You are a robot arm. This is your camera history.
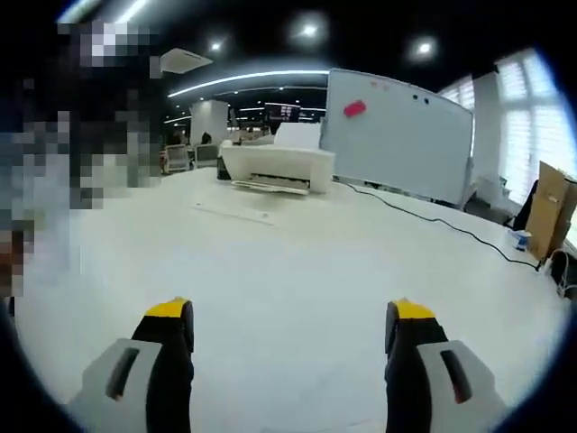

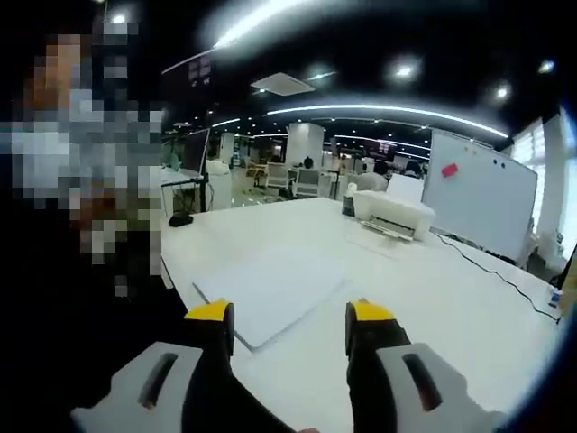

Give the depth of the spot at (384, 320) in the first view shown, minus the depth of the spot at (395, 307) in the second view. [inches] -6.1 inches
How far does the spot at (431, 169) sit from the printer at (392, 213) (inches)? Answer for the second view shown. 18.1 inches
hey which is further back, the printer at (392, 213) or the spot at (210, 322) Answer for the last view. the printer at (392, 213)
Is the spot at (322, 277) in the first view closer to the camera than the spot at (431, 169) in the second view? yes
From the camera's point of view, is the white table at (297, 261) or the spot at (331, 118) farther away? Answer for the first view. the spot at (331, 118)
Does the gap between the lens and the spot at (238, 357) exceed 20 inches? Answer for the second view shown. no
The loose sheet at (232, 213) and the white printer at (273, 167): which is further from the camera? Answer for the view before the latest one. the white printer
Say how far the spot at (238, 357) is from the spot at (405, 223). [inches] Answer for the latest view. 34.7 inches
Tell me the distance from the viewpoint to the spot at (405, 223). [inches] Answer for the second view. 31.4 inches
